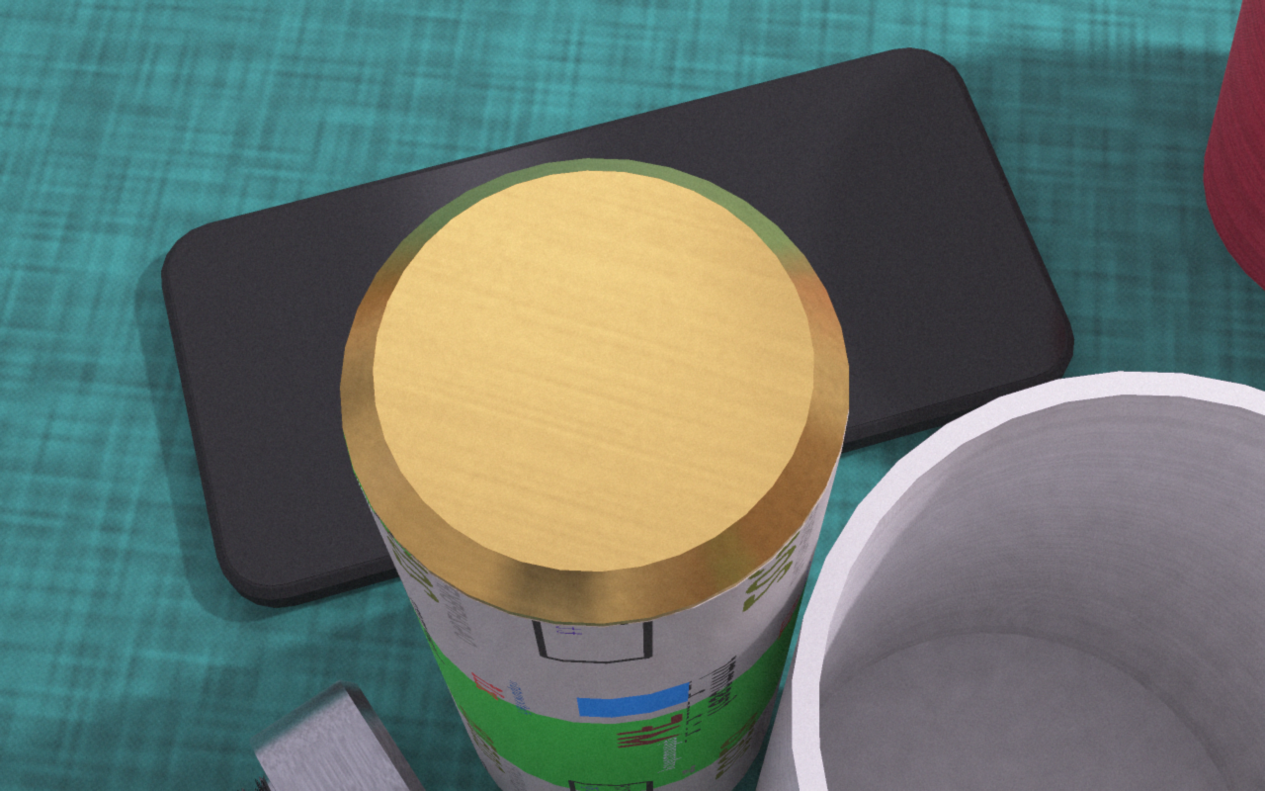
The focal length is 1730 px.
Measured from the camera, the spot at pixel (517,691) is 20 centimetres away.
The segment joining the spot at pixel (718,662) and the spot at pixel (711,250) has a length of 5 centimetres.
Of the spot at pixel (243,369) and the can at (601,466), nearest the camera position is the can at (601,466).
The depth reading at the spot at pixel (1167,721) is 29 centimetres.
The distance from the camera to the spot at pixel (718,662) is 20 centimetres.
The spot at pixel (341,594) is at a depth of 31 centimetres.
